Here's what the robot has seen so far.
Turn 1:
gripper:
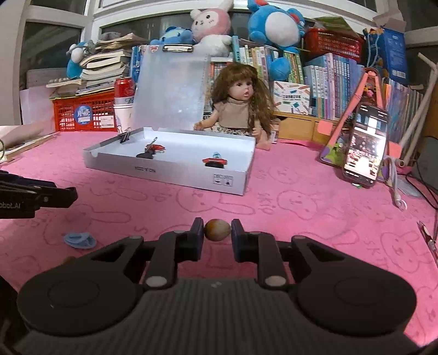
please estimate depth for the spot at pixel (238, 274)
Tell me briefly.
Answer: The depth is 6.2 inches.
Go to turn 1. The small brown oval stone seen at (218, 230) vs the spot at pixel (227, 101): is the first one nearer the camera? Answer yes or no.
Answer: Yes
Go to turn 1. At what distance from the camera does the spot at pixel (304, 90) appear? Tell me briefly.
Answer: Roughly 21.8 inches from the viewpoint.
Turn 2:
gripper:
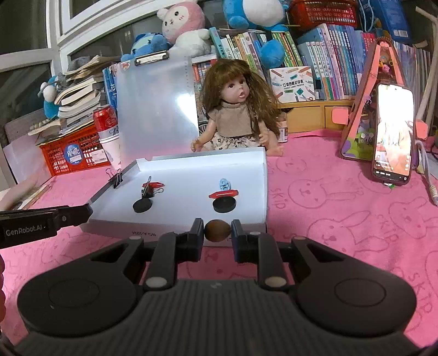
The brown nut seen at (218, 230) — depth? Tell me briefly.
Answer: Maybe 5.1 inches.
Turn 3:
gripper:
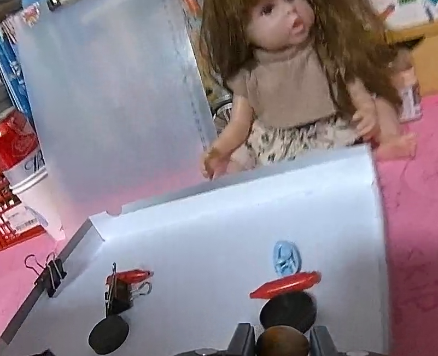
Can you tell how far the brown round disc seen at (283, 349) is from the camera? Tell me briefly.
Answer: The camera is 4.7 inches from the brown round disc seen at (283, 349).
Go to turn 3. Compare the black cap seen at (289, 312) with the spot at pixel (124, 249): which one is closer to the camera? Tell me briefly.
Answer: The nearer one is the black cap seen at (289, 312).
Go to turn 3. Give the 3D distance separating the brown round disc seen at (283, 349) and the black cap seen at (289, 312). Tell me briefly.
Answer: Around 4.4 inches, point to point.
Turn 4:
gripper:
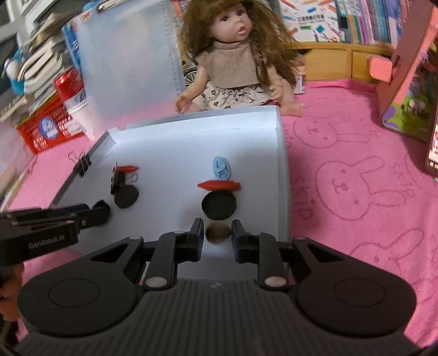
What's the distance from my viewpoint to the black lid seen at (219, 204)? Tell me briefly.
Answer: The black lid seen at (219, 204) sits about 7.7 inches away.
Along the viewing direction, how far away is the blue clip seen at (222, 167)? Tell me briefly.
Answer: 9.0 inches.
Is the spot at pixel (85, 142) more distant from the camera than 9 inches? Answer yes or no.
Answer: Yes
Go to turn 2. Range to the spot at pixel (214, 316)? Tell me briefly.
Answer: Roughly 1.7 inches from the viewpoint.
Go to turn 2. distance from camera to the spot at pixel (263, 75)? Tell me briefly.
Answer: Estimated at 19.7 inches.
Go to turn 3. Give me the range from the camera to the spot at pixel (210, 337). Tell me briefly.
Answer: The spot at pixel (210, 337) sits about 9.6 inches away.
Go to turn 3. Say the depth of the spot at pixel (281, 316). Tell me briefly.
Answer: Approximately 9.0 inches.
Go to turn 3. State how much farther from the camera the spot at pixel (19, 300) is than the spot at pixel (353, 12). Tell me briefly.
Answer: The spot at pixel (19, 300) is 2.2 inches farther back.
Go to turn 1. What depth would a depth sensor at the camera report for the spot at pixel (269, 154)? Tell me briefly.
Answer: About 18.5 inches.
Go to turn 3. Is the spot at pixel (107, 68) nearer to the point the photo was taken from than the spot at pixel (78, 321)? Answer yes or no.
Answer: No
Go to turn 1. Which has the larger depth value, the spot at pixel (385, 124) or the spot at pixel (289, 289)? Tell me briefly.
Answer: That's the spot at pixel (385, 124).
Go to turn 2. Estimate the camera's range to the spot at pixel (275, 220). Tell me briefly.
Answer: It's 10.0 inches away.
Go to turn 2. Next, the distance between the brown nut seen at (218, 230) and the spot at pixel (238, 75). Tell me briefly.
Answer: I'd say 14.6 inches.
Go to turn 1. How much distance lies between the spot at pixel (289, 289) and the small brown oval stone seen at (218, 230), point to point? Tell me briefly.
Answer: Best guess: 3.0 inches.
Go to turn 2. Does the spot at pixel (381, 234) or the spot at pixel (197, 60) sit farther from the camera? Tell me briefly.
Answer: The spot at pixel (197, 60) lies farther out.
